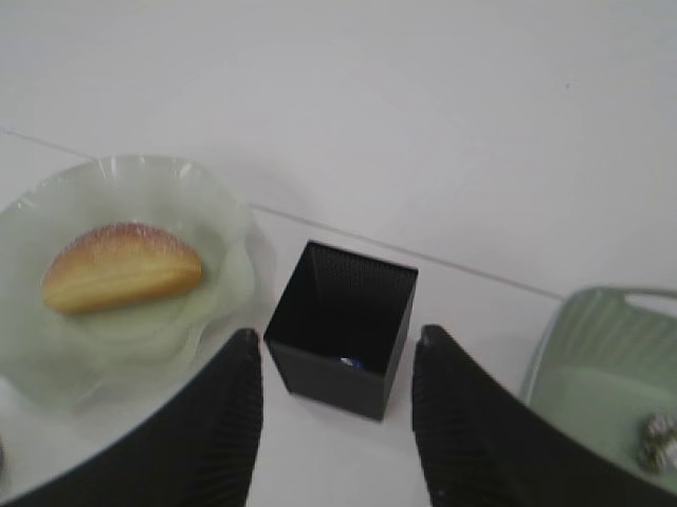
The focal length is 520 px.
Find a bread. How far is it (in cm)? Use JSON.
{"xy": [117, 265], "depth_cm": 37.4}
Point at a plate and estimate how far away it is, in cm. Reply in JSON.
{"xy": [213, 212], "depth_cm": 43.2}
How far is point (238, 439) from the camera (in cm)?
9.5
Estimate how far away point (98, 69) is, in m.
0.600
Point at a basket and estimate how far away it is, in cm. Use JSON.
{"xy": [591, 349], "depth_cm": 36.3}
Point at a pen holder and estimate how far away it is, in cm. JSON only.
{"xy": [341, 326], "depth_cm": 39.4}
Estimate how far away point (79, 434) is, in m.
0.369
